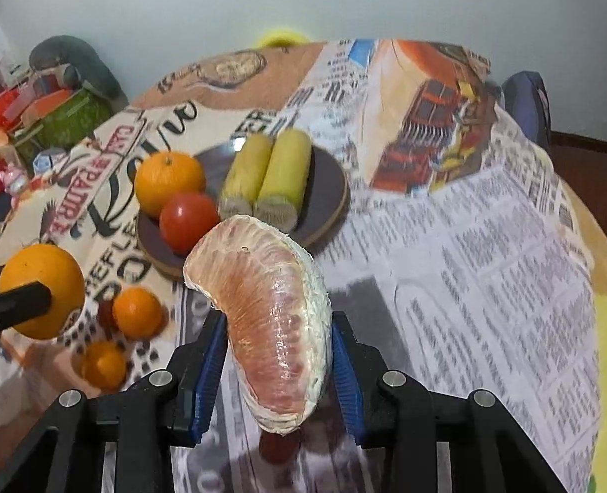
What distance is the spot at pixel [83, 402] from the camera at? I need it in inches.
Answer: I'd say 2.2 in.
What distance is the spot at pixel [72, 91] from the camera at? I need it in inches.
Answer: I'd say 42.9 in.
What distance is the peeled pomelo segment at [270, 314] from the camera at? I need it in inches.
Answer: I'd say 4.0 in.
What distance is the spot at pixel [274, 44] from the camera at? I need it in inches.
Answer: I'd say 43.1 in.
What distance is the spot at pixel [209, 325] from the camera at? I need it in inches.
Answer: I'd say 4.0 in.
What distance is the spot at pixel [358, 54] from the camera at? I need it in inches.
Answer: I'd say 17.9 in.
